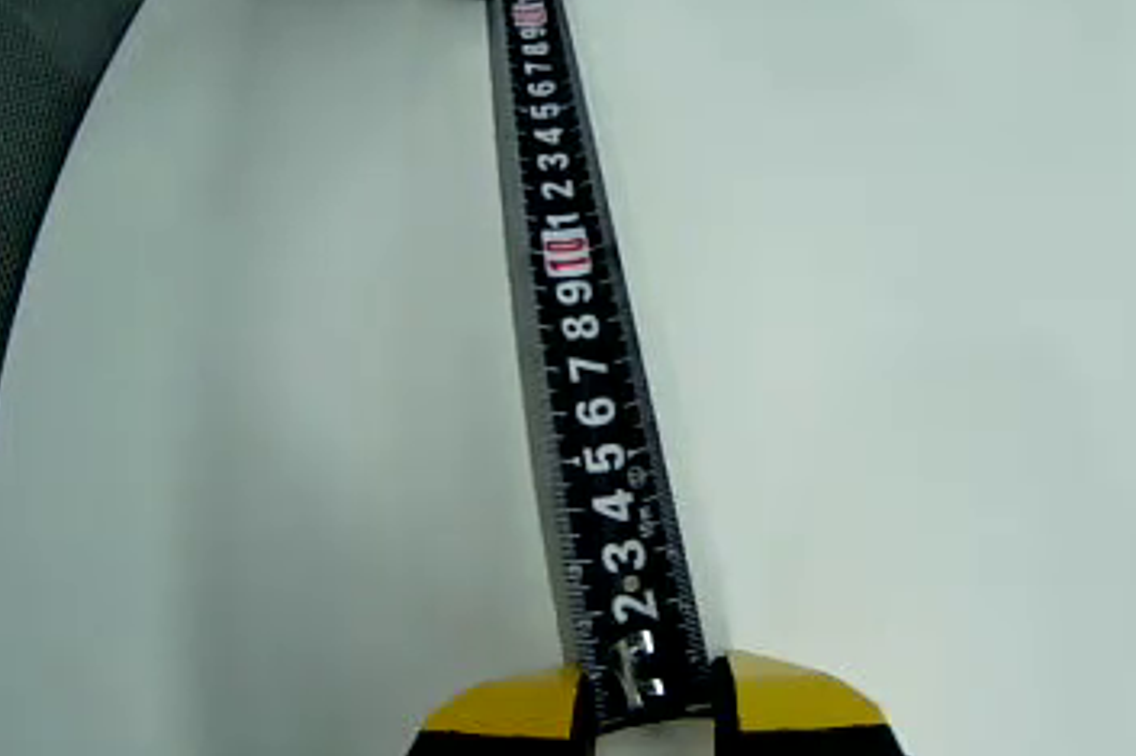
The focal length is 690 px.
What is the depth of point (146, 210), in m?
0.19
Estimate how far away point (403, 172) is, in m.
0.19
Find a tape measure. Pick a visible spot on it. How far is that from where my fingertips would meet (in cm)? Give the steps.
Where the fingertips would meet: at (655, 658), depth ≈ 12.5 cm
Tape measure: at (603, 490), depth ≈ 13.2 cm
Ahead = object depth − fingertip depth = 13.2 − 12.5 = 0.7 cm
Right of the fingertips ≈ -1.0 cm
Down from the fingertips ≈ -3.3 cm
Straight-line distance = √(ahead² + right² + down²) = √(0.7² + (-1.0)² + (-3.3)²) = 3.5 cm
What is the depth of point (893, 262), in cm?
16.7
